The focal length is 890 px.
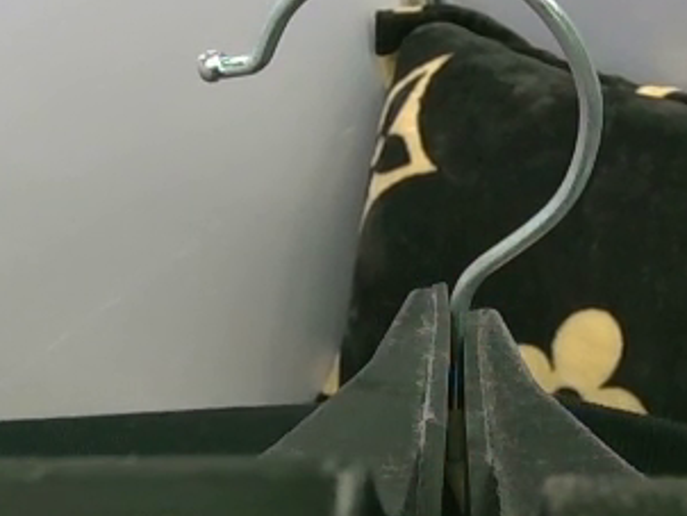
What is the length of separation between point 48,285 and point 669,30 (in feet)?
1.564

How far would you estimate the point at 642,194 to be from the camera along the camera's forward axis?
1.730 feet

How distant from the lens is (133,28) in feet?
1.909

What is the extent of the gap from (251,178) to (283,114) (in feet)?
0.184

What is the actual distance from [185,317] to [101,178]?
14.3 centimetres

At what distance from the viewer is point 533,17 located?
72.1 cm

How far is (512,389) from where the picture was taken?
0.100 meters

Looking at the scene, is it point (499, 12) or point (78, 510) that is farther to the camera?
point (499, 12)

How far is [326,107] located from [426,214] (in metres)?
0.167

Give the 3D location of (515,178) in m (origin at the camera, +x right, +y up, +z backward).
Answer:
(0.114, 0.053, -0.582)

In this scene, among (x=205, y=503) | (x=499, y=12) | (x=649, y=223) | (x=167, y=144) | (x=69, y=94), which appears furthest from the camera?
(x=499, y=12)

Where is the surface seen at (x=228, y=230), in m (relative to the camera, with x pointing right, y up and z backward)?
(-0.087, 0.022, -0.707)

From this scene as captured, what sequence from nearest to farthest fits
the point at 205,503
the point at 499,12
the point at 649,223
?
the point at 205,503, the point at 649,223, the point at 499,12

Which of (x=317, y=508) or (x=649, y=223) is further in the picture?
(x=649, y=223)

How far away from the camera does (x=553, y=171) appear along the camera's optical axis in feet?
1.859

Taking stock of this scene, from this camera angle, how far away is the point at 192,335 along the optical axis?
714 mm

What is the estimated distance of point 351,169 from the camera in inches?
31.18

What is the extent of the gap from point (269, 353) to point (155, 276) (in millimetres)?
162

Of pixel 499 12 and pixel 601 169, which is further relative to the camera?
pixel 499 12

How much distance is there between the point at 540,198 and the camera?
0.564m

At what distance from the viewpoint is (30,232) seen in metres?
0.578

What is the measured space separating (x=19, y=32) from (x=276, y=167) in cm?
24.0

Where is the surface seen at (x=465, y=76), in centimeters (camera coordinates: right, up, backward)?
(9.2, 13.7, -65.8)
